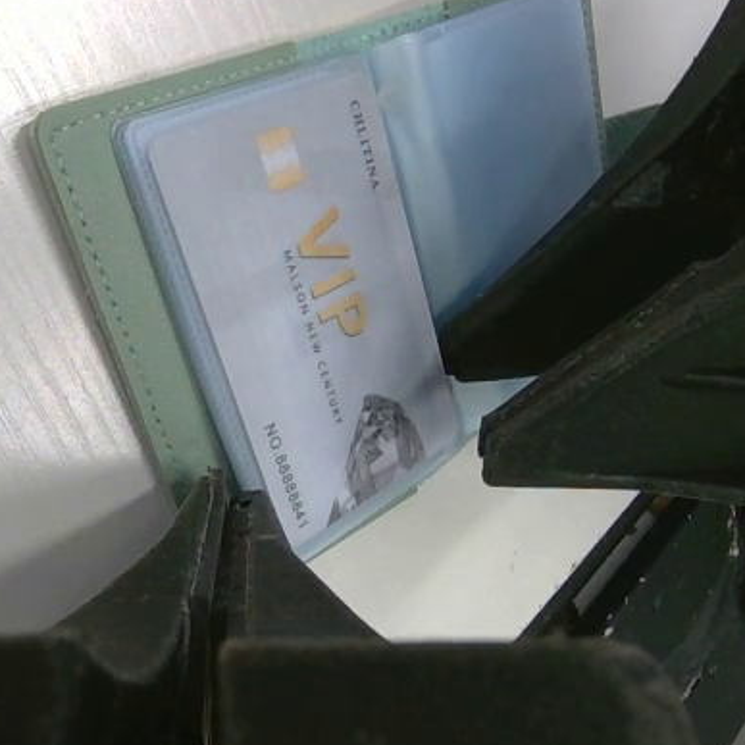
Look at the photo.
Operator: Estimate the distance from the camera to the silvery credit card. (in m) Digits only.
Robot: 0.145
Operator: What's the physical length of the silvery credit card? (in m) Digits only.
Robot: 0.091
